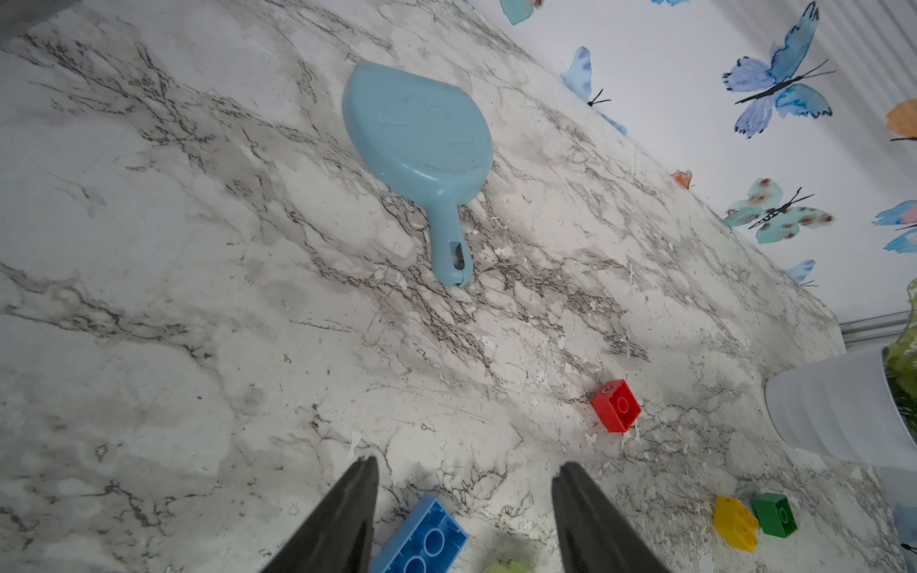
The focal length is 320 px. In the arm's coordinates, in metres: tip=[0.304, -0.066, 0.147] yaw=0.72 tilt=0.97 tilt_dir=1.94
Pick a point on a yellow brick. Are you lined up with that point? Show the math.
Yellow brick: at (736, 524)
Where the gripper would land if it went straight down: (367, 457)
Error right in the picture ≈ 0.352 m
Error up in the picture ≈ -0.060 m
Picture right, in the arm's axes = (cos(yaw), sin(yaw)) = (cos(0.72), sin(0.72)) = (0.752, 0.659)
Picture up, in the arm's axes = (-sin(yaw), cos(yaw)) = (-0.659, 0.752)
Move = error right · picture right + error up · picture up = 0.352 · (0.752, 0.659) + (-0.060) · (-0.659, 0.752) = (0.304, 0.187) m
New position = tip + move = (0.304, -0.066) + (0.304, 0.187) = (0.608, 0.121) m
Distance to move = √(0.304² + 0.187²) = 0.357 m
Lined up (within 0.02 m)? 0.357 ≥ 0.02, so no
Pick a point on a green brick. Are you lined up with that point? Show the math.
Green brick: at (773, 514)
Where the gripper would land if it went straight down: (367, 457)
Error right in the picture ≈ 0.423 m
Error up in the picture ≈ -0.057 m
Picture right, in the arm's axes = (cos(yaw), sin(yaw)) = (cos(0.72), sin(0.72)) = (0.752, 0.659)
Picture up, in the arm's axes = (-sin(yaw), cos(yaw)) = (-0.659, 0.752)
Move = error right · picture right + error up · picture up = 0.423 · (0.752, 0.659) + (-0.057) · (-0.659, 0.752) = (0.356, 0.236) m
New position = tip + move = (0.304, -0.066) + (0.356, 0.236) = (0.660, 0.170) m
Distance to move = √(0.356² + 0.236²) = 0.427 m
Lined up (within 0.02 m)? 0.427 ≥ 0.02, so no
